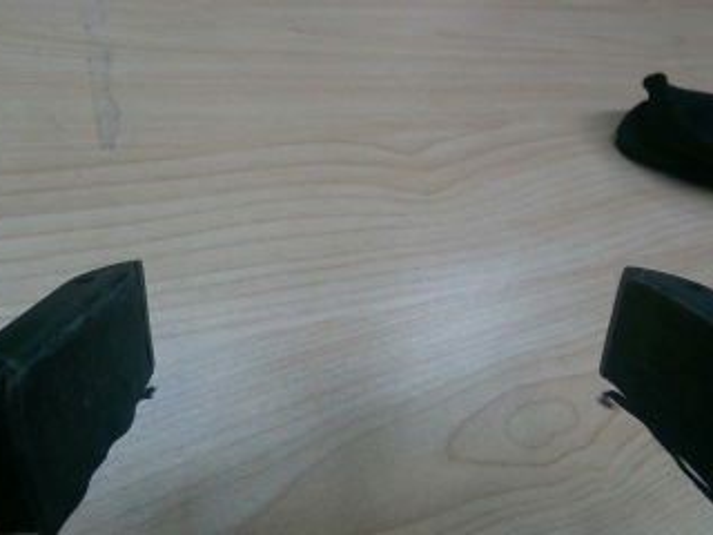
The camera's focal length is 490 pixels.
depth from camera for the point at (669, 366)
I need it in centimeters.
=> 8 centimeters
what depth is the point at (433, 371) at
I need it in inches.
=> 6 inches
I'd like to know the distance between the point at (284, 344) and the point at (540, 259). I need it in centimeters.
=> 10 centimeters
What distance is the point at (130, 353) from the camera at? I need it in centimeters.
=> 8 centimeters
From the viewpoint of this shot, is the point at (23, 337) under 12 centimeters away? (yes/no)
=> yes
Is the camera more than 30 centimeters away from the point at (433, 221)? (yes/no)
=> no
